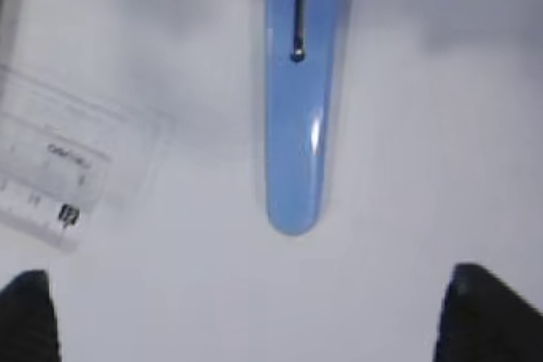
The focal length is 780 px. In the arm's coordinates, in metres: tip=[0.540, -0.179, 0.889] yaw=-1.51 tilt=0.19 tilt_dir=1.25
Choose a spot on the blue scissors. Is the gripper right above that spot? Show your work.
Blue scissors: at (305, 11)
Going straight down, the gripper lands at: (297, 108)
Offset right in the image ≈ 0.002 m
Offset up in the image ≈ 0.025 m
Image right, in the arm's axes = (cos(yaw), sin(yaw)) = (cos(-1.51), sin(-1.51)) = (0.061, -0.998)
Image up, in the arm's axes = (-sin(yaw), cos(yaw)) = (0.998, 0.061)
Move = offset right × image right + offset up × image up = 0.002 × (0.061, -0.998) + 0.025 × (0.998, 0.061) = (0.025, 0.000) m
New position = tip + move = (0.540, -0.179) + (0.025, 0.000) = (0.565, -0.179) m
Length of the move = √(0.025² + 0.000²) = 0.025 m
Lined up (within 0.02 m)? 0.025 ≥ 0.02, so no
